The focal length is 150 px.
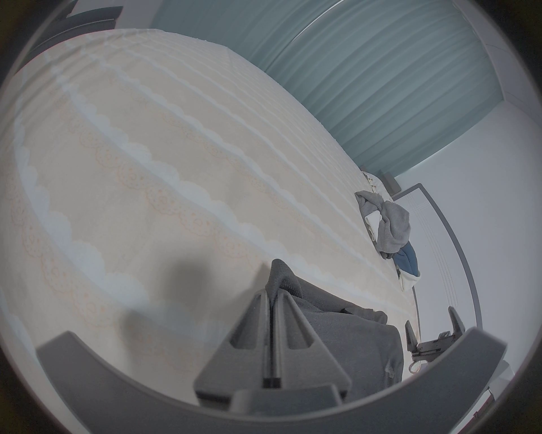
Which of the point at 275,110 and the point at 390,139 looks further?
the point at 390,139

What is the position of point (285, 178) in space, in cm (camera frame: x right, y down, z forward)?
(2.0, -5.1, 19.3)

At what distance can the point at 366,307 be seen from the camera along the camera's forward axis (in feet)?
0.64

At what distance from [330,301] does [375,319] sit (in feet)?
0.49

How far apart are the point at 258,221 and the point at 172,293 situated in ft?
0.28

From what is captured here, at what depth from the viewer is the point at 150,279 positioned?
0.06m

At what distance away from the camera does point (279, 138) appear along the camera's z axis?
0.810 feet

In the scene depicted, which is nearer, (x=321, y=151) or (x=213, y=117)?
(x=213, y=117)

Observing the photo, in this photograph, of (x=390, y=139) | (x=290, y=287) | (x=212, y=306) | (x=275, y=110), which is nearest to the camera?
(x=212, y=306)

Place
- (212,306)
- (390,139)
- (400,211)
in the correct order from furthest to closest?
(390,139) → (400,211) → (212,306)

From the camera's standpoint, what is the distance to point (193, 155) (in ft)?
0.38

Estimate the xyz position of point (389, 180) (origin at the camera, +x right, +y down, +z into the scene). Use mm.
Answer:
(1305, -398, 1307)

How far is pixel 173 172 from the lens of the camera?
0.10 meters

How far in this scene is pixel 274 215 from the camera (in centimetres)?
14.7

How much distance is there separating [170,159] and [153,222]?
55 mm

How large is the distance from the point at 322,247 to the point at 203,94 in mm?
273

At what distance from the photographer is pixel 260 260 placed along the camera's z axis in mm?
113

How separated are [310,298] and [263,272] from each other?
53mm

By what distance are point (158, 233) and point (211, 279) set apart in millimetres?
43

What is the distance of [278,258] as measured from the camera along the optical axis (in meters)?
0.13

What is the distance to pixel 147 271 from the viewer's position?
0.06m

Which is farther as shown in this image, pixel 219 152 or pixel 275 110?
pixel 275 110

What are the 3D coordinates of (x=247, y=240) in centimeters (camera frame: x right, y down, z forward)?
(-1.8, 1.8, 11.4)
